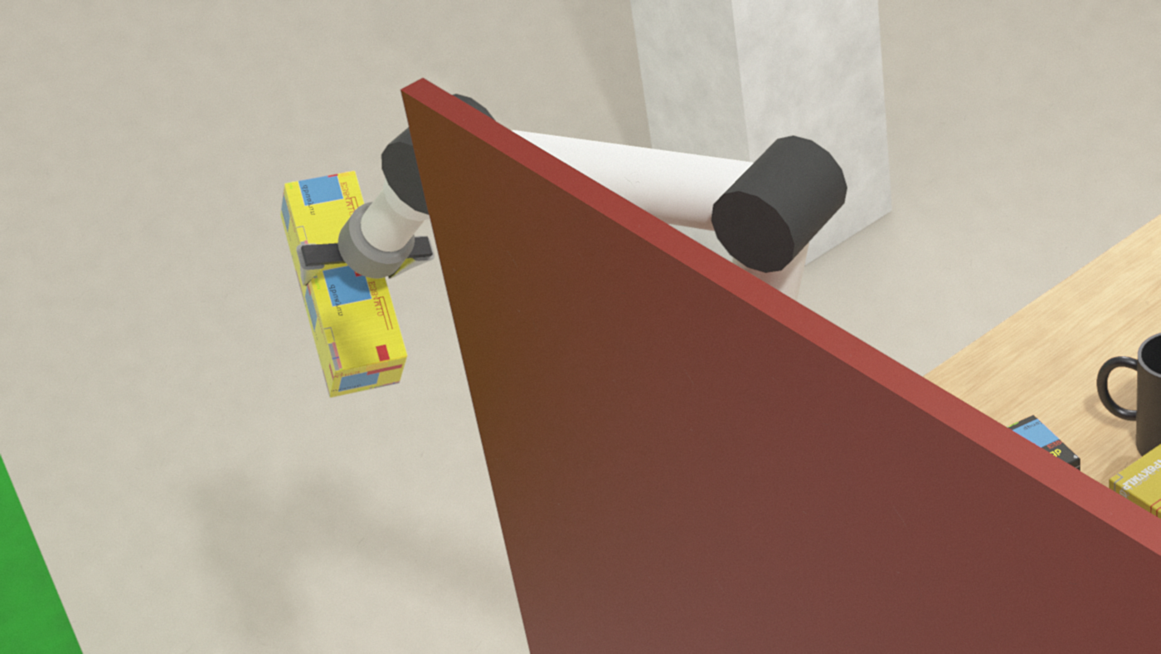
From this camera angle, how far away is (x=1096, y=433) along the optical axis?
196.6cm

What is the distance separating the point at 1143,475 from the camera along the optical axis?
181.3 cm

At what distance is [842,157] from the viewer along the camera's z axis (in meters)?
3.543

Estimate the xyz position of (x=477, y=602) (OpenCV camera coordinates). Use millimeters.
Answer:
(-147, 393, 3102)

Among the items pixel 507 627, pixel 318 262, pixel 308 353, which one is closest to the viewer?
pixel 318 262

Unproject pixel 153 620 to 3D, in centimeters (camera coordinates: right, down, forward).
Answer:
(-62.3, 42.7, 317.0)

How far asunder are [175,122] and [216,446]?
1.012m

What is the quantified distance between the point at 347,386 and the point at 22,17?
2913mm

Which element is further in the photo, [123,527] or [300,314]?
[300,314]

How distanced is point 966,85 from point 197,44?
158.9 cm

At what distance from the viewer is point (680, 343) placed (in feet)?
4.525

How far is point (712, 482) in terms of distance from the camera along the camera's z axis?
1439mm

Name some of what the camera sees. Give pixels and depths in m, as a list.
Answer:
- box (341, 292): 2.027 m

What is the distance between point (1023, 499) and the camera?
45.39 inches

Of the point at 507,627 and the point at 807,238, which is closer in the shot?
the point at 807,238

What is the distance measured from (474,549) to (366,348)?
3.996 ft

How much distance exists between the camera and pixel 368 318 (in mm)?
2022

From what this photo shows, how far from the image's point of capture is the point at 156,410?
3.554 meters
